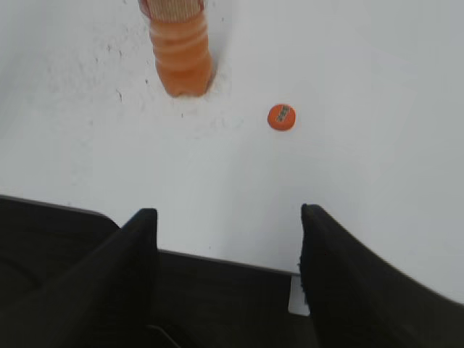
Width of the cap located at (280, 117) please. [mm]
30 millimetres
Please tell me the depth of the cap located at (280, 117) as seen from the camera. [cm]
36.8 centimetres
